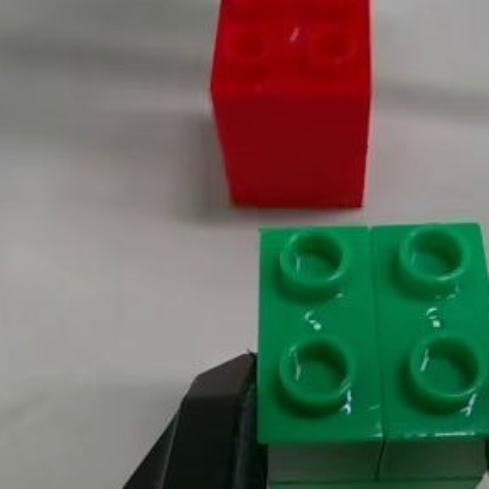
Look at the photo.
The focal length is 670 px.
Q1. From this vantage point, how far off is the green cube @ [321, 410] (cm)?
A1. 8

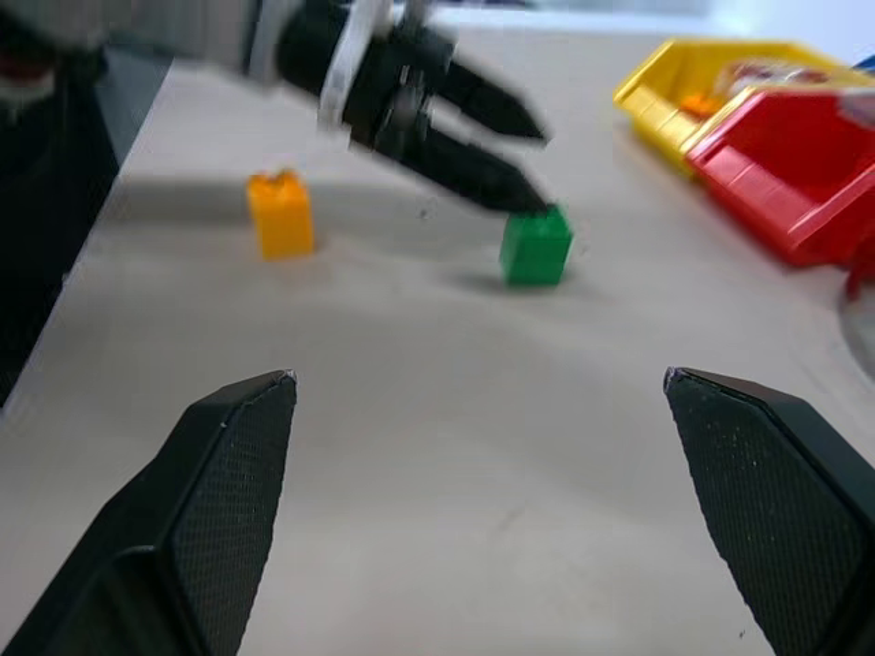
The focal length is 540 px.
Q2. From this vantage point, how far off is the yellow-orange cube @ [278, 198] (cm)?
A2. 29

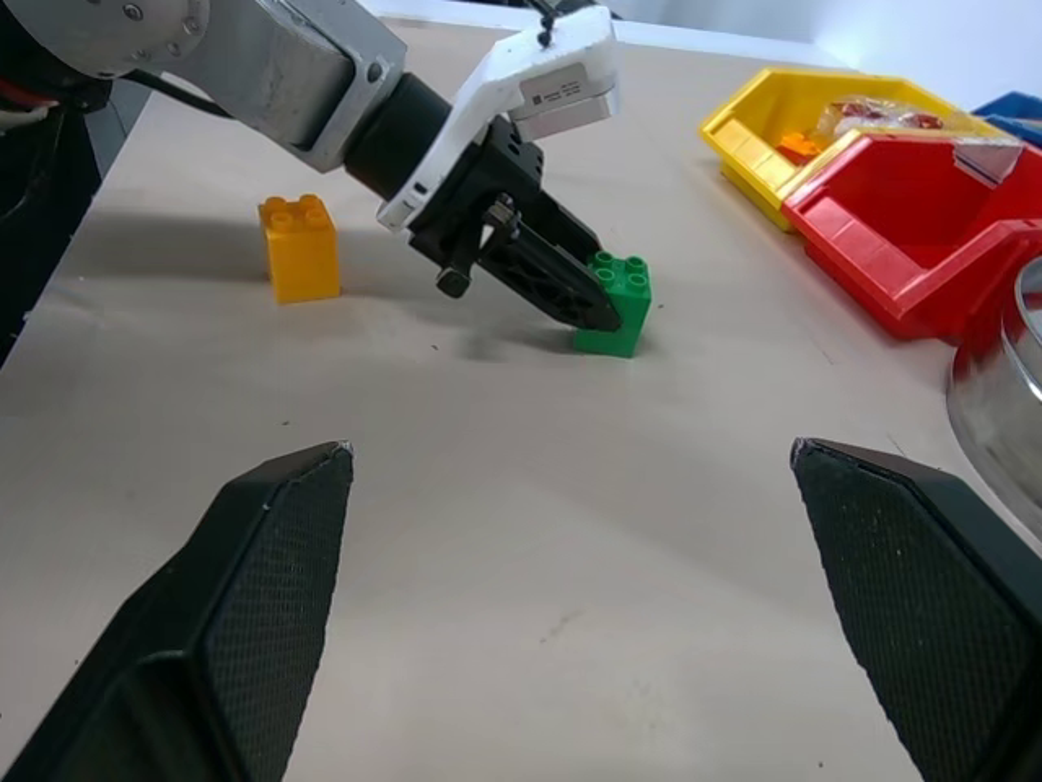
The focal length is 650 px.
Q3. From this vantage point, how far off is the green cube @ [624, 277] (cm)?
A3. 30

